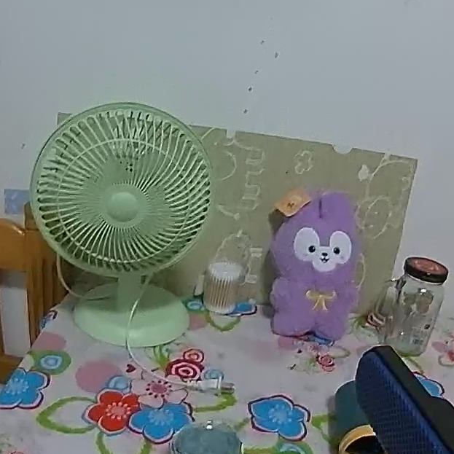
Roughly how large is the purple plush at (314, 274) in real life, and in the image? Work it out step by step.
True size ≈ 20.8 cm
Endpoints: (314, 332), (316, 196)
Size in the image = sqrt((316 - 314)^2 + (332 - 196)^2) = 136 px
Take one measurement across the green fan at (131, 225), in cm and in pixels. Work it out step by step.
True size ≈ 20.3 cm
Endpoints: (31, 205), (196, 238)
Size in the image = sqrt((196 - 31)^2 + (238 - 205)^2) = 168 px
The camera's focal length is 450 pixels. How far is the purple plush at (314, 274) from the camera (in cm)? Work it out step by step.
Distance from the camera = focal length * true size / size in the image = 450 * 20.8 / 136 = 68.8 cm
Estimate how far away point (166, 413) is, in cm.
47.1
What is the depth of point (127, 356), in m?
0.570
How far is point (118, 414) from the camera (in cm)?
46.3
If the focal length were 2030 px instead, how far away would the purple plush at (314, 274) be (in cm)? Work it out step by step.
Distance from the camera = focal length * true size / size in the image = 2030 * 20.8 / 136 = 310.5 cm
